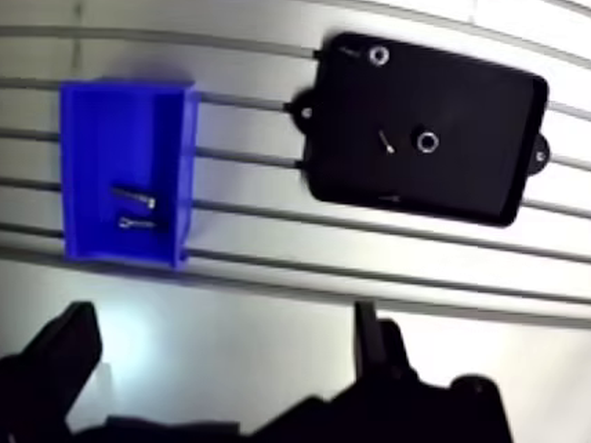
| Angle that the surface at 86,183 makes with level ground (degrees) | 89 |
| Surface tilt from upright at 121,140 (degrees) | 85 |
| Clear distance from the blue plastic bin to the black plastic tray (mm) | 80 |
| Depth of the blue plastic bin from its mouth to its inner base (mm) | 71 |
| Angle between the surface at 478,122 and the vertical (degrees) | 89 |
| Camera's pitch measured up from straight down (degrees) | 20 |
